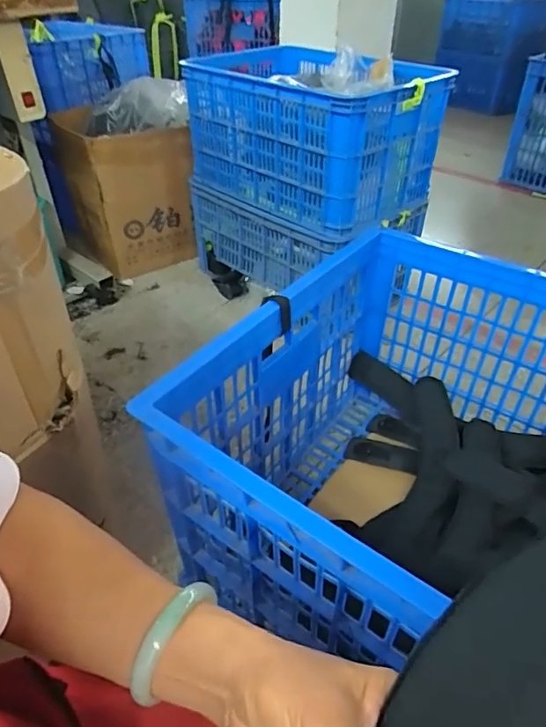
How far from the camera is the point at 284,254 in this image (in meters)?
1.294

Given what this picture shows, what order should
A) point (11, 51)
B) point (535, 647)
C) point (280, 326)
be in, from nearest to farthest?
point (535, 647) < point (280, 326) < point (11, 51)

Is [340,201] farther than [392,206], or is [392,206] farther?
[392,206]

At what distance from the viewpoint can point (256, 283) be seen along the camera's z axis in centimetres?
139.5

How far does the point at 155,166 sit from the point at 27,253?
39.39 inches

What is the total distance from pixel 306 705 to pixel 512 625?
0.328 ft

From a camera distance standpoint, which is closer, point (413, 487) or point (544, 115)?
point (413, 487)

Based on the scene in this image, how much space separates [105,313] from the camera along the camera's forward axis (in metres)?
1.450

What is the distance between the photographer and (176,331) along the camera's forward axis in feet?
4.472

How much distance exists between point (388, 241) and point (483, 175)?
1596 mm

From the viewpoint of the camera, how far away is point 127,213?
1.466m

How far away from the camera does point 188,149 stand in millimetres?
1454

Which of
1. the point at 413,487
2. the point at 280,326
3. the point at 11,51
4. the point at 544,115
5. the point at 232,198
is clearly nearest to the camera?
the point at 280,326

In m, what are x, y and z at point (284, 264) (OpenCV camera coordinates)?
(0.029, -0.263, 1.308)

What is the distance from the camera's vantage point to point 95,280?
1437 mm

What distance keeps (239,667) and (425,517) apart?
2.378ft

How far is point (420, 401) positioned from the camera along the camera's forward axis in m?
1.027

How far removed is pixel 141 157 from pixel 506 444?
120.7cm

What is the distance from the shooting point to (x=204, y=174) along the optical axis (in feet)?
4.526

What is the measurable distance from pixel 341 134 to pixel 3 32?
0.734 m

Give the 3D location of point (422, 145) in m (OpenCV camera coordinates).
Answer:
(0.362, -0.529, 1.193)

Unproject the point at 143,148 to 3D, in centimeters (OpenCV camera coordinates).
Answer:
(-36.7, -61.3, 140.1)

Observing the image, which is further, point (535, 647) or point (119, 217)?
point (119, 217)
